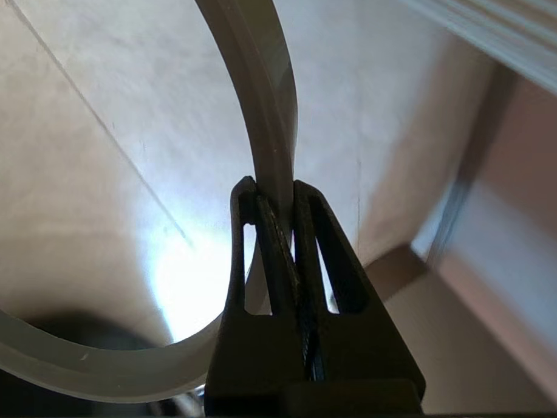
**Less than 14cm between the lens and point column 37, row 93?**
no

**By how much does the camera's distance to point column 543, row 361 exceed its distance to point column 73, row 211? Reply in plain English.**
By about 54.0cm.

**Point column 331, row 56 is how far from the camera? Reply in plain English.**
48.4cm or so.

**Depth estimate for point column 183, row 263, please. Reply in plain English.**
The depth is 62.3cm.

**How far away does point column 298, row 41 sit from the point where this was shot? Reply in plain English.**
The depth is 44.0cm.

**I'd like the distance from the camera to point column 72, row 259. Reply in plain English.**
I'd estimate 49.2cm.

